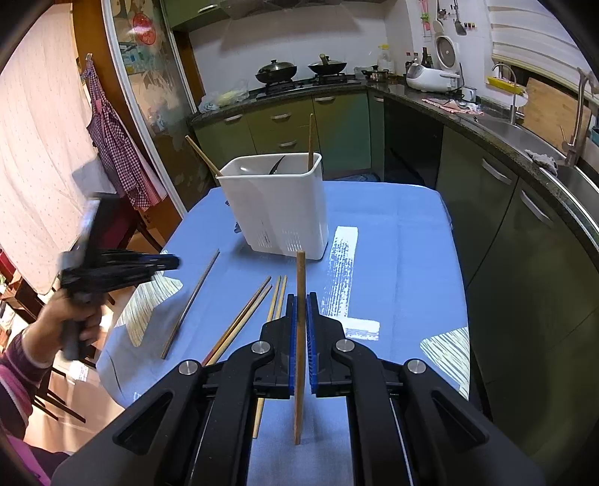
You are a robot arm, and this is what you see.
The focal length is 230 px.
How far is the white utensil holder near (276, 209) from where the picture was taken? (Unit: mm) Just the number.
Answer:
309
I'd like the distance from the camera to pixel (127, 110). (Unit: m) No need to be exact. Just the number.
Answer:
0.77
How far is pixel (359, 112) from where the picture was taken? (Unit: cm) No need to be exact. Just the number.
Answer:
142
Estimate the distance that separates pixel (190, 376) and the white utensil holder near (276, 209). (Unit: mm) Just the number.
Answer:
264
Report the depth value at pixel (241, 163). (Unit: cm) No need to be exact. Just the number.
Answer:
34
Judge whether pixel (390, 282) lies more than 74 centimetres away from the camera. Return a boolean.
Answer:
False
